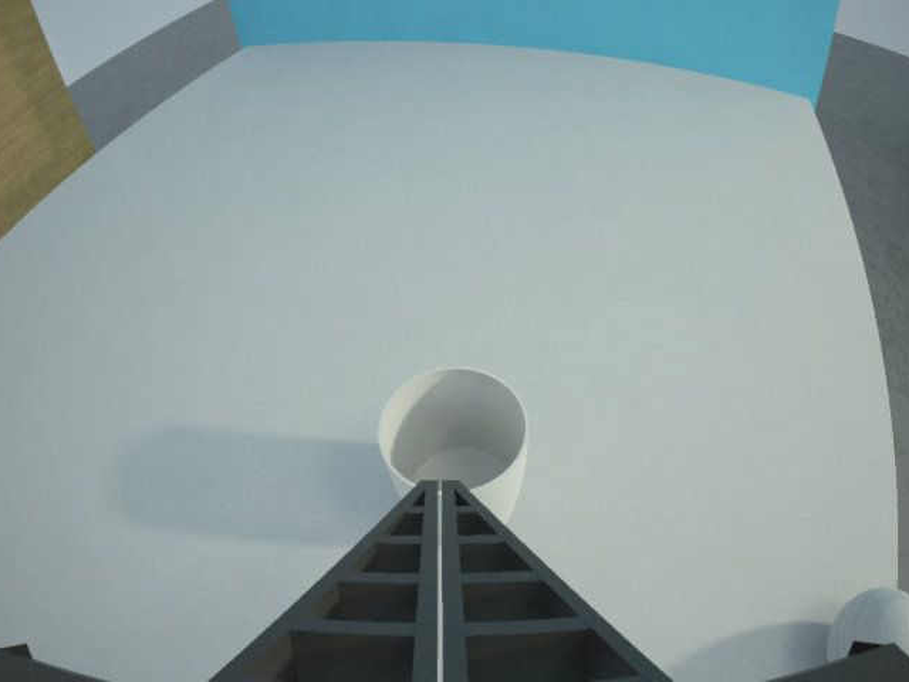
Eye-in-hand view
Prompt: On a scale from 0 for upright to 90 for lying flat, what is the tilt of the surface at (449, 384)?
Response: 1°

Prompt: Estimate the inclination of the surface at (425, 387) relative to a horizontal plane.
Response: 90°

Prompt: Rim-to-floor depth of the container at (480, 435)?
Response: 6 cm

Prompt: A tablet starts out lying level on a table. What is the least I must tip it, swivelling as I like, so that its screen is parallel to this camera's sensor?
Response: 41°

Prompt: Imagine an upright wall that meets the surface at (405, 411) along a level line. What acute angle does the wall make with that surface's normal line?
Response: 89°

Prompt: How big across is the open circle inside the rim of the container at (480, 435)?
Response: 6 cm

